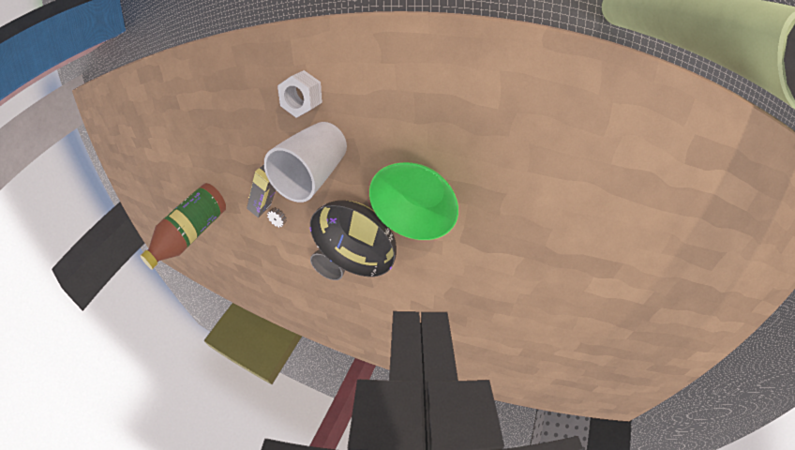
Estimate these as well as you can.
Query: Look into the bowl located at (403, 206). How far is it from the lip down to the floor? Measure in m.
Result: approx. 0.028 m
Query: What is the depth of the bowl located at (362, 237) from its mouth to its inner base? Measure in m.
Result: approx. 0.032 m
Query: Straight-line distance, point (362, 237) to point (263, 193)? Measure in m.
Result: approx. 0.139 m
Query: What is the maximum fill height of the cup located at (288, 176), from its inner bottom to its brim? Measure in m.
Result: approx. 0.068 m
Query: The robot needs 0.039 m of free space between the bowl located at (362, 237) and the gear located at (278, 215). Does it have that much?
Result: yes
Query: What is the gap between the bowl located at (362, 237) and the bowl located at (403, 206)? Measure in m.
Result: approx. 0.007 m
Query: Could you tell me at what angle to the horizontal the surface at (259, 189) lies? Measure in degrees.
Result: approx. 0°
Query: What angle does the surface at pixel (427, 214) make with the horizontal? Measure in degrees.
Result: approx. 50°
